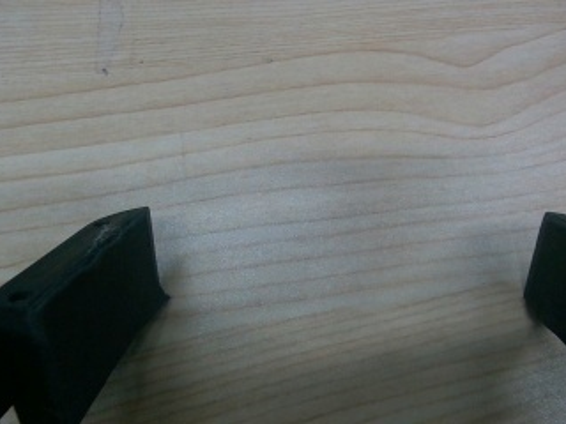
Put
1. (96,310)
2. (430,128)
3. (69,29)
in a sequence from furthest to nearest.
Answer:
1. (69,29)
2. (430,128)
3. (96,310)

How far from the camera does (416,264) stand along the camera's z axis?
3.86 inches

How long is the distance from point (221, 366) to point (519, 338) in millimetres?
72

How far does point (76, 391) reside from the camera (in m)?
0.07

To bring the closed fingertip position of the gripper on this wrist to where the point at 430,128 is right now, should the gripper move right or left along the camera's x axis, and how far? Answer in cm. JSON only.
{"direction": "right", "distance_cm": 2.9}

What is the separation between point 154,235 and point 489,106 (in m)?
0.11

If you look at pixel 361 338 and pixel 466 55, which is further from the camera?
pixel 466 55

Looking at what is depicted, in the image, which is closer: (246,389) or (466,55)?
(246,389)

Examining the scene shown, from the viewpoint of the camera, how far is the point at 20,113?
0.12 metres

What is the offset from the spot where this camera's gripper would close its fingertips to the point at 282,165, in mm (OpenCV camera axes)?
(-17, -21, 0)

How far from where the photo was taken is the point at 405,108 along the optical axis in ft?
0.39

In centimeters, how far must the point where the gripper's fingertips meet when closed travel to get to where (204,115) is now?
5.6

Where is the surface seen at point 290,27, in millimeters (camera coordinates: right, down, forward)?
(3, -66, 136)

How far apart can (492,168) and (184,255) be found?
90 mm

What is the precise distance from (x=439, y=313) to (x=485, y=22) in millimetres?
108

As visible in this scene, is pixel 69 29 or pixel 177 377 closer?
pixel 177 377

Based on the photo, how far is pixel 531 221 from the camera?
101mm

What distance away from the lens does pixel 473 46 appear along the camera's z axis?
0.423 ft

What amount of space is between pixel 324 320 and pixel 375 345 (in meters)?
0.01

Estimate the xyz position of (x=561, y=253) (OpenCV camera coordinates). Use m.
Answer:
(0.053, 0.008, 0.069)

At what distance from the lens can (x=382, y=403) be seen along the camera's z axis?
0.09m

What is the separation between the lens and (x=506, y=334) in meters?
0.09

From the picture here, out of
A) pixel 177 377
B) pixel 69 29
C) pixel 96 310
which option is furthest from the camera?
pixel 69 29

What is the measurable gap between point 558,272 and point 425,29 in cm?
9.9

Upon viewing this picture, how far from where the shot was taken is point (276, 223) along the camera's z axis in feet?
0.34

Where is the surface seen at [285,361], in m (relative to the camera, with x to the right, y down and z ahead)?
(0.001, 0.035, 0.090)

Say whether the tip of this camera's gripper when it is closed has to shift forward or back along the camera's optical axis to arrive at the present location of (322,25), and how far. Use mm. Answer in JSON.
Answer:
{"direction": "forward", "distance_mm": 23}
